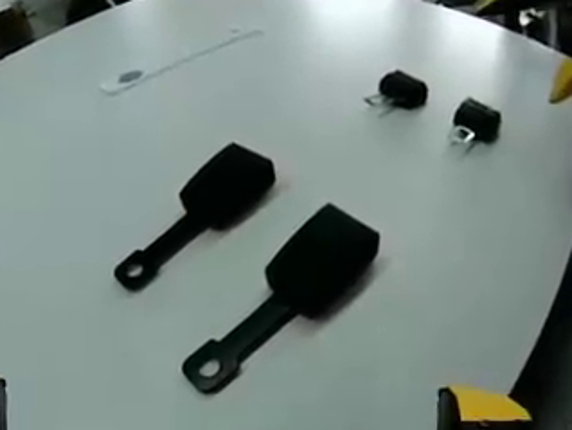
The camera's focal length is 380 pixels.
point [173, 117] distance from viewpoint (millimetres): 427
greater camera distance (point [418, 157], point [89, 306]): point [418, 157]
point [477, 83] z-depth (millimetres): 477
direct distance point [418, 157]–point [288, 72] (millimetres): 224
point [288, 72] camera depth (millimetres): 491
point [117, 63] depth estimate (millimetres): 561
depth reading for point [74, 180] (millimetres): 357
Euclidean distance point [74, 180] to point [89, 306] (millimetres): 165
